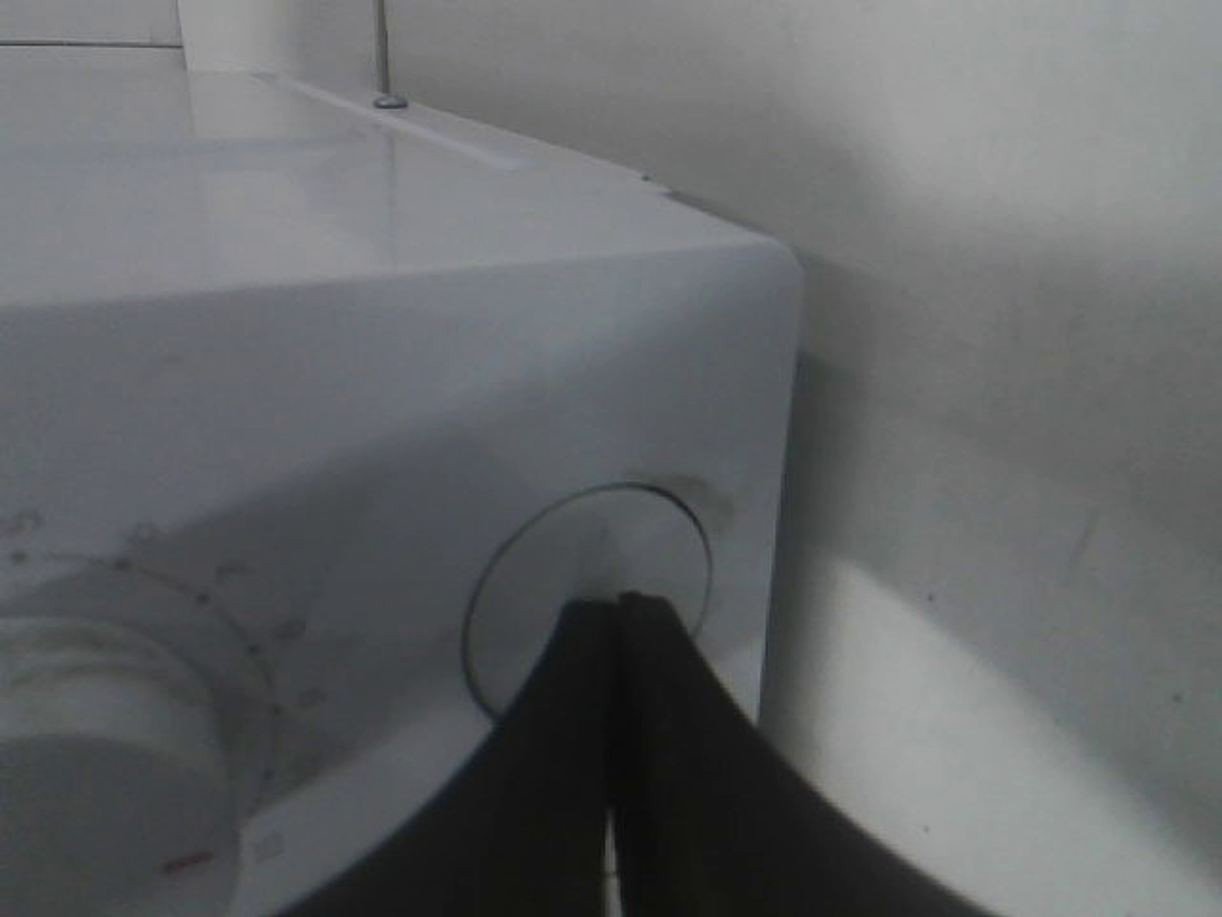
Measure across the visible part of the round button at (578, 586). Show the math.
Real size ≈ 3.5 cm
Edge pixels: (460, 639), (704, 531)
Apparent size = √((704 - 460)² + (639 - 531)²) = 267 px
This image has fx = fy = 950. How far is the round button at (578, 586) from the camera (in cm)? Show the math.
Distance = focal length × real size / apparent size = 950 × 3.5 / 267 = 12.5 cm
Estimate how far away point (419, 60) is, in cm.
29.6
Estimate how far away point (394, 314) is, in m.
0.10
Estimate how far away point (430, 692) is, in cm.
11.5
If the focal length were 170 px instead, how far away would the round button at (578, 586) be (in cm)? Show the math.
Distance = focal length × real size / apparent size = 170 × 3.5 / 267 = 2.2 cm
